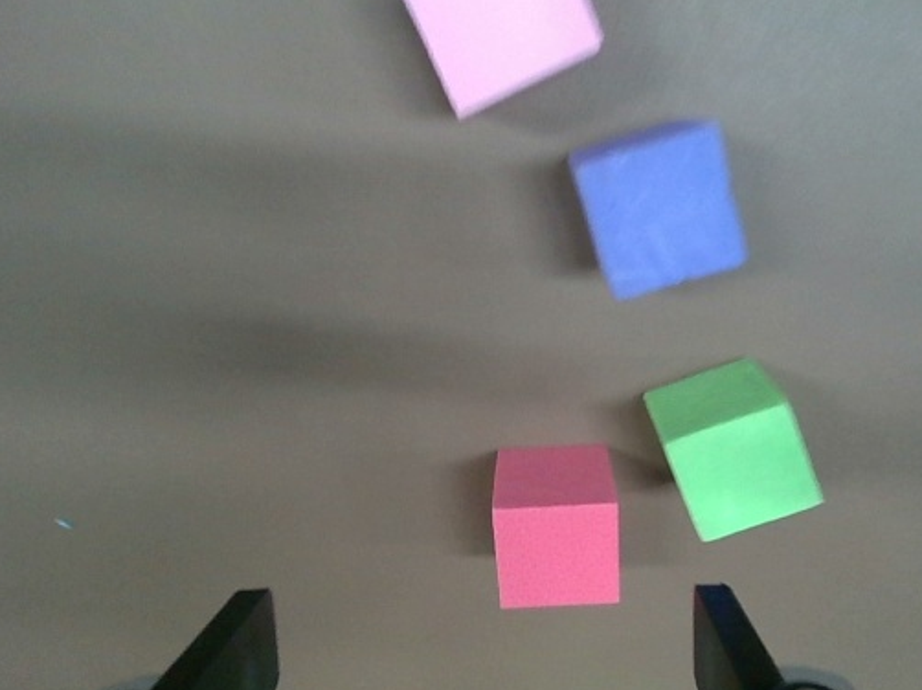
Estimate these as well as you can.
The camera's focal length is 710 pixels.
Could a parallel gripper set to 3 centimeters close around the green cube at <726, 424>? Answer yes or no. no
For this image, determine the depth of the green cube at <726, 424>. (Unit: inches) 12.7 inches or so.
